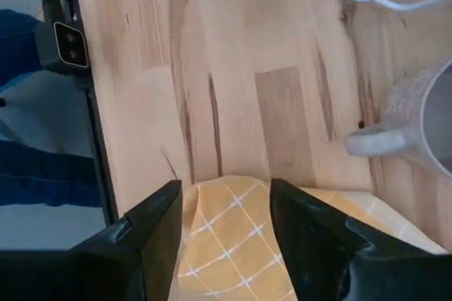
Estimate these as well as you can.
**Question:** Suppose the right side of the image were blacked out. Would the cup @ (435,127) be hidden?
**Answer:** yes

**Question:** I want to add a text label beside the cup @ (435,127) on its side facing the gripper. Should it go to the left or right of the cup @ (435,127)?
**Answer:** left

